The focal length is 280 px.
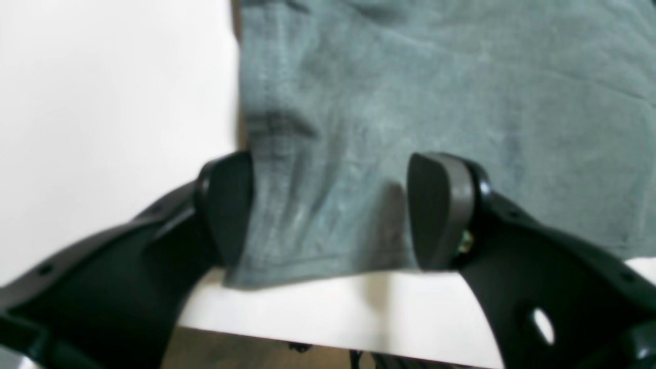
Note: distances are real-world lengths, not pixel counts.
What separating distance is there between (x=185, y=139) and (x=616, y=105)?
10.06 inches

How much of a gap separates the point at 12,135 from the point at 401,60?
0.174 metres

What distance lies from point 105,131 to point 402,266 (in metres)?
0.145

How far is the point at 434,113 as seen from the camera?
153mm

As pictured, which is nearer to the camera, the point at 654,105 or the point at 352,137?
the point at 352,137

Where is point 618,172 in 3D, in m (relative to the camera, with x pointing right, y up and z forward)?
(0.183, 0.010, 0.176)

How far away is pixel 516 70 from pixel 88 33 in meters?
0.215

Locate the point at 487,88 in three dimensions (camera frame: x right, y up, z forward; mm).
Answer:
(89, 58, 161)

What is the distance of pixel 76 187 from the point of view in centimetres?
11.2

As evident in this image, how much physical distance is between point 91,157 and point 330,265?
0.362ft

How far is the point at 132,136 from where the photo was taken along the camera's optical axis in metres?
0.115

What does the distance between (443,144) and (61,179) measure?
0.177 meters

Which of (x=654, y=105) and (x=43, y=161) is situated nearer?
(x=43, y=161)

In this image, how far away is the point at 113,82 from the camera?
11.2cm

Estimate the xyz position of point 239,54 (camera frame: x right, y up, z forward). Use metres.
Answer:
(-0.042, 0.059, 0.124)

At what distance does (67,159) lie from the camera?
111mm

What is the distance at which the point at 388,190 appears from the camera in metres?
0.141

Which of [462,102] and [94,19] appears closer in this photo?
[94,19]

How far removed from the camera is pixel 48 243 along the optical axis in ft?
0.362

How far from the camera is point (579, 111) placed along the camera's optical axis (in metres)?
0.173

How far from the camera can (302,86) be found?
127 millimetres
